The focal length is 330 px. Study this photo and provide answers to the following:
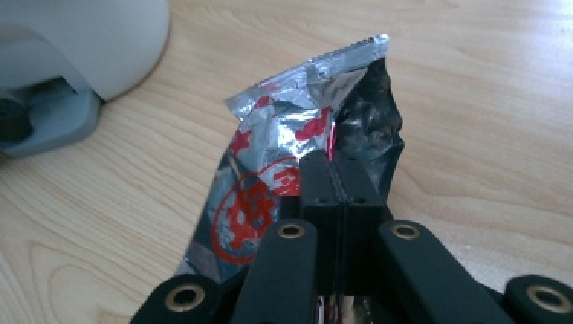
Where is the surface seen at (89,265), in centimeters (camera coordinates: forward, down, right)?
(17.2, 5.2, -10.0)

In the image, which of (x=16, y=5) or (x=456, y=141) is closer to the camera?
(x=456, y=141)

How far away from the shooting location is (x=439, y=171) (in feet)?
0.518

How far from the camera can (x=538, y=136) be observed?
0.156m

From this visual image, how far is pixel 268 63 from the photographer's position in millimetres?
244

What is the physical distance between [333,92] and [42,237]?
180 mm

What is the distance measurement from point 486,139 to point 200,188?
0.151 metres

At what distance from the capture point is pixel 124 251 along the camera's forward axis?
0.172 meters

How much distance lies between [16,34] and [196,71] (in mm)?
109

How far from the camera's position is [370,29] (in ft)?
0.791

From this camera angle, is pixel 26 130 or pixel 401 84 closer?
pixel 401 84

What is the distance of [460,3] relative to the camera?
23.6cm

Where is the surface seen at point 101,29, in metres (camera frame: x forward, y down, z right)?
(0.228, -0.090, -0.125)

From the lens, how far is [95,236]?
182 millimetres

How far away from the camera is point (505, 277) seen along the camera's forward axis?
0.124 m

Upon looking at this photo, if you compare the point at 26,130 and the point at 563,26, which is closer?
the point at 563,26

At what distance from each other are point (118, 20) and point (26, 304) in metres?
0.182

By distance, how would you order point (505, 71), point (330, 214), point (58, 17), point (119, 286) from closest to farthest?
point (330, 214)
point (119, 286)
point (505, 71)
point (58, 17)

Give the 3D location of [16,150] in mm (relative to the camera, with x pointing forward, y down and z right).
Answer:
(234, -8, -185)

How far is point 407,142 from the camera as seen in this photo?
172 millimetres

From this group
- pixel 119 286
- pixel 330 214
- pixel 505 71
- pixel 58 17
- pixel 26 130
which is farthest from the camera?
pixel 26 130

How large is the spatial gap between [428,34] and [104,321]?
25.0 cm

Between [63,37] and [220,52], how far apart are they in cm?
10.5
